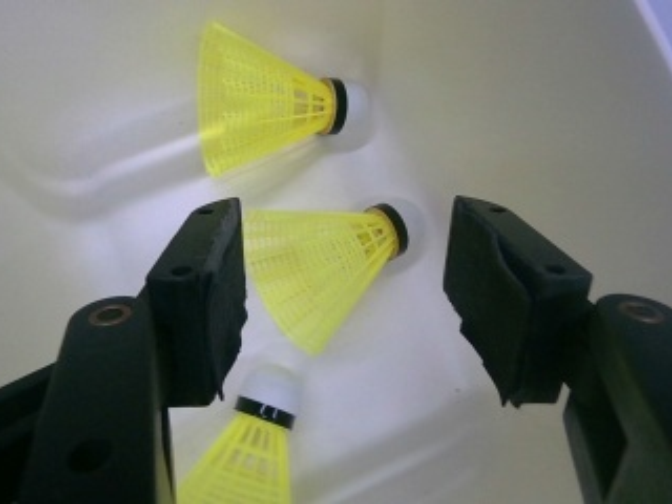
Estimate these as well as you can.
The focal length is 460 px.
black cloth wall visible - No.
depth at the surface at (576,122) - 121 mm.
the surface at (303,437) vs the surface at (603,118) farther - The surface at (303,437).
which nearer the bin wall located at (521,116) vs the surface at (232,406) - The bin wall located at (521,116).
